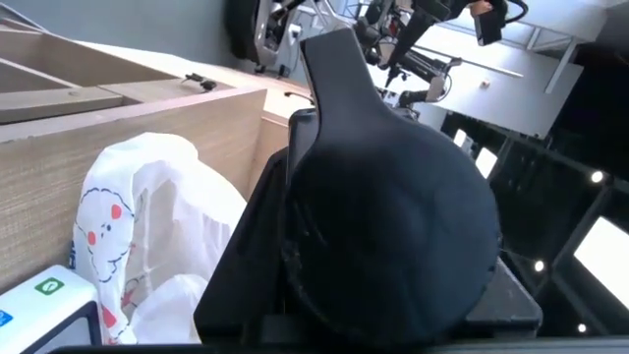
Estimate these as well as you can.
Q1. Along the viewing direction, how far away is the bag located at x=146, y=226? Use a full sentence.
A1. The camera is separated from the bag located at x=146, y=226 by 43.5 cm.

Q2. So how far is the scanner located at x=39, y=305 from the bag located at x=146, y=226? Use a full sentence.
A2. The Euclidean distance from the scanner located at x=39, y=305 to the bag located at x=146, y=226 measures 15.8 cm.

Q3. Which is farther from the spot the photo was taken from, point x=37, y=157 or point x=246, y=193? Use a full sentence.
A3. Between point x=246, y=193 and point x=37, y=157, the one that lies farther from the camera is point x=246, y=193.

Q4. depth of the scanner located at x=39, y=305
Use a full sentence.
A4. From the viewpoint of this photo, the scanner located at x=39, y=305 is 28.5 cm away.

